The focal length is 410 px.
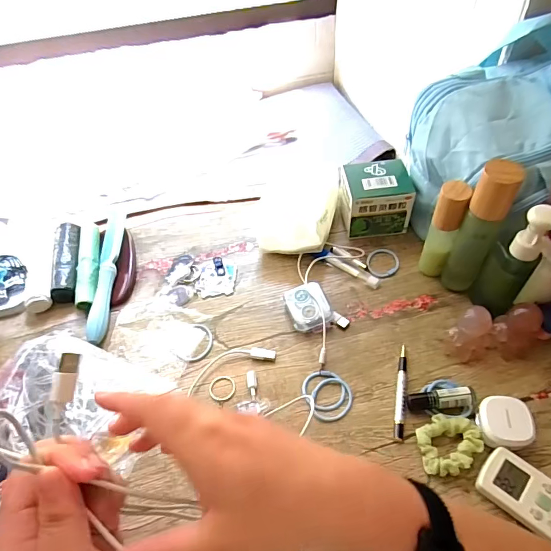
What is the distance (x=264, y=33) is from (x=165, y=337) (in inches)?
38.60

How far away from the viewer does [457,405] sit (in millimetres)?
413

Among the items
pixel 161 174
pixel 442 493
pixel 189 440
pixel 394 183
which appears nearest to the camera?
pixel 189 440

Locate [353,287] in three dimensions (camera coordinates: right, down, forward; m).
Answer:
(0.106, 0.016, 0.541)

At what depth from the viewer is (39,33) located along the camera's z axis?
3.602ft

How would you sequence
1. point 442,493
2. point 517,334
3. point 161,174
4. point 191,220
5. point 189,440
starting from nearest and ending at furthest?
point 189,440 → point 442,493 → point 517,334 → point 191,220 → point 161,174

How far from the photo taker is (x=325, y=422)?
0.427 m

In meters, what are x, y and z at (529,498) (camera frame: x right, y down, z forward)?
(0.232, 0.204, 0.346)

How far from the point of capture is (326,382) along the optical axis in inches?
17.96

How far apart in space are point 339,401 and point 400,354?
0.308ft

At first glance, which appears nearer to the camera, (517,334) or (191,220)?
(517,334)

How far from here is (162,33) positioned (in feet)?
3.580

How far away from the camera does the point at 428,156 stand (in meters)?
0.497

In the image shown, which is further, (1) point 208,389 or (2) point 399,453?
(1) point 208,389

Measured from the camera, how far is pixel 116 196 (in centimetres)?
90.9

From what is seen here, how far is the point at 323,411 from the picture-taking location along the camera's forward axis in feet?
1.421

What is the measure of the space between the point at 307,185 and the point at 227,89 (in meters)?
0.485

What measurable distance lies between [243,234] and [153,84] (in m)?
0.737

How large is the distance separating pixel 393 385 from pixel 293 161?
0.698 m

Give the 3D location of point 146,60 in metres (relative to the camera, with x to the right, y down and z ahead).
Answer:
(-0.326, -0.547, 1.101)

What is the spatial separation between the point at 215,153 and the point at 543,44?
73.0cm

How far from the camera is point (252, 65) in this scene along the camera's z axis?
119.5cm

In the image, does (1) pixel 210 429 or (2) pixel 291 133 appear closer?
(1) pixel 210 429
